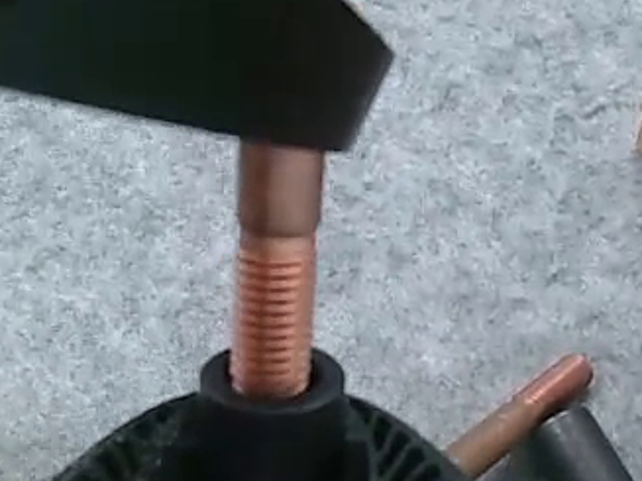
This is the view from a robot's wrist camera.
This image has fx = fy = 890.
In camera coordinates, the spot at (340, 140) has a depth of 11 centimetres.
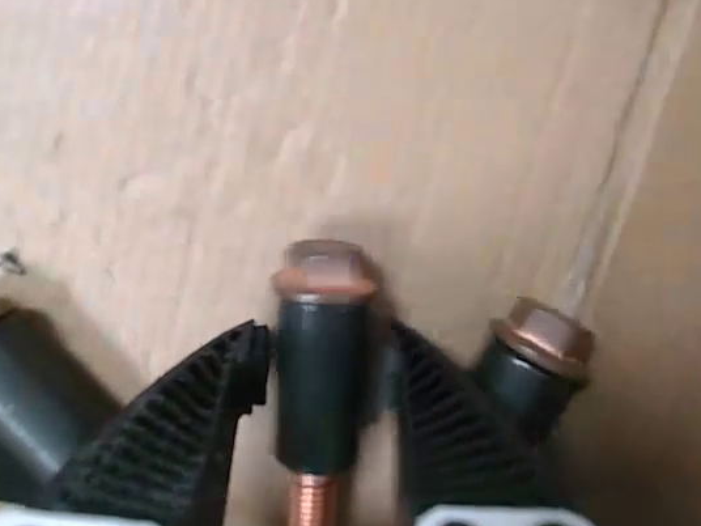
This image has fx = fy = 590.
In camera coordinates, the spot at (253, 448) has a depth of 14 centimetres.
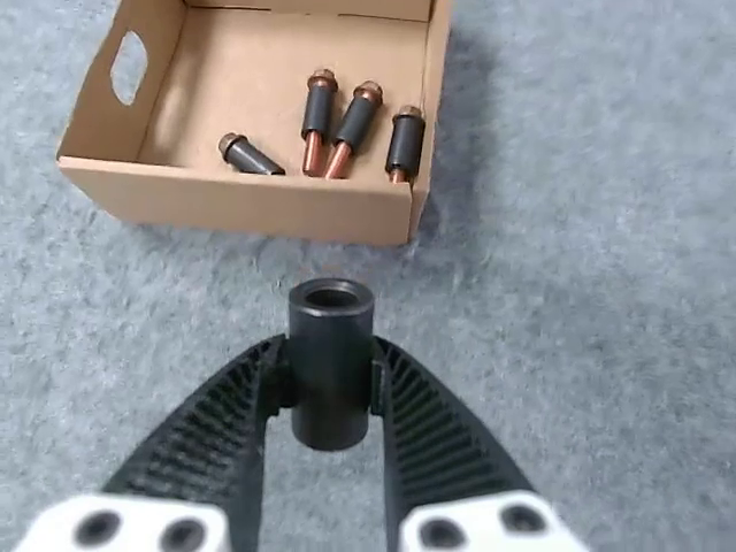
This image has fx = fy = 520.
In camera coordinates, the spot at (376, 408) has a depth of 13 centimetres.
